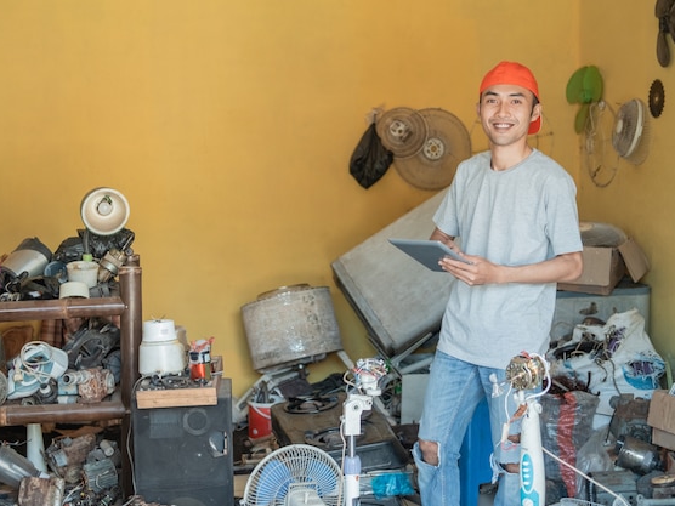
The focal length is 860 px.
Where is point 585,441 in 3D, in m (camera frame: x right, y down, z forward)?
(1.22, 0.93, 4.24)

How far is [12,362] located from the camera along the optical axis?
3.83 metres

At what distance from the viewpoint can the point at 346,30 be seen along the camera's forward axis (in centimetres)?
587

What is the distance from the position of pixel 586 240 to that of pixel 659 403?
1.36m

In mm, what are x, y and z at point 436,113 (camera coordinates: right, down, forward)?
(684, -966, 5936)

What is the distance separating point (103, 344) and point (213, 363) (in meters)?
0.53

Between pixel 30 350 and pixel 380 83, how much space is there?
3142 millimetres

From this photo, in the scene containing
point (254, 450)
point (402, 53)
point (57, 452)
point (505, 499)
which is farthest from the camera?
point (402, 53)

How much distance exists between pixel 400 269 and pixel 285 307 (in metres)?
0.75

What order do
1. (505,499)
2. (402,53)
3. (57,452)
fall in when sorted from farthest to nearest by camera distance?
1. (402,53)
2. (57,452)
3. (505,499)

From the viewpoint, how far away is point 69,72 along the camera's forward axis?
5612mm

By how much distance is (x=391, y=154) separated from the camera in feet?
19.3

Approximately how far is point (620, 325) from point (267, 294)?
2.11 meters

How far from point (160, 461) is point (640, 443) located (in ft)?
7.20

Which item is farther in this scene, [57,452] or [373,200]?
[373,200]

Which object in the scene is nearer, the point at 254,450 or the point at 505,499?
the point at 505,499

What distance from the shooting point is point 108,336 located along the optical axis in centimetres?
409

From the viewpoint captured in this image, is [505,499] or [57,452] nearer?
[505,499]

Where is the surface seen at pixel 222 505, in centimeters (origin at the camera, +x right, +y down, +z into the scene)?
(-46, 101, 342)

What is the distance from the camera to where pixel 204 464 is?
3.41 m

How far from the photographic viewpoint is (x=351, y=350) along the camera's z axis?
19.6 feet

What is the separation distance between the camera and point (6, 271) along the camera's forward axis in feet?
13.6

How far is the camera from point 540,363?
8.01ft
